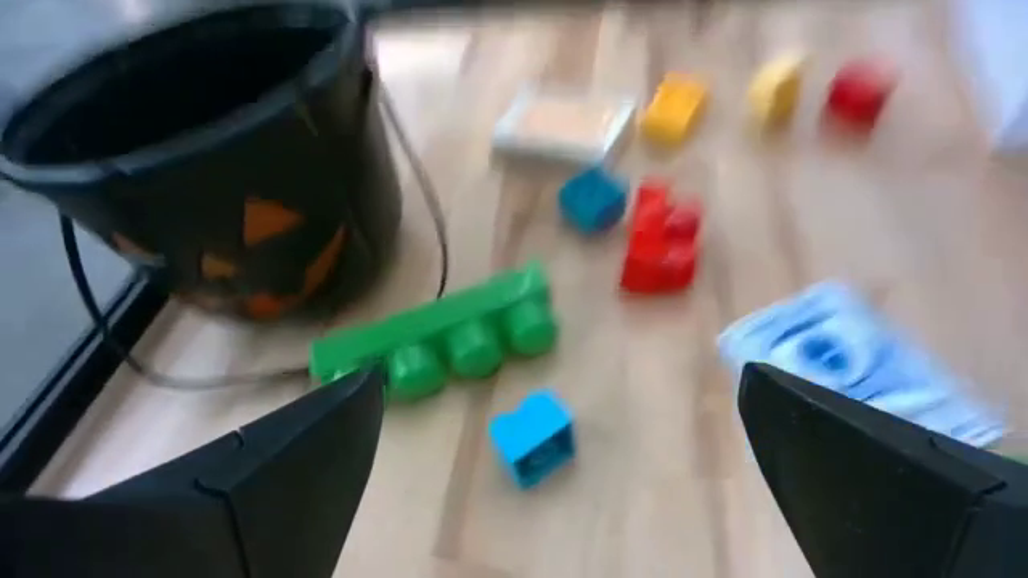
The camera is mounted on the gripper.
A gripper closing on the blue brick at 530,432 needs an opening of about 34 mm.
The actual distance between the yellow brick at 677,105 and the card at 819,334 is close to 207 mm.
The distance between the lens and the card at 819,334 is 242 mm.
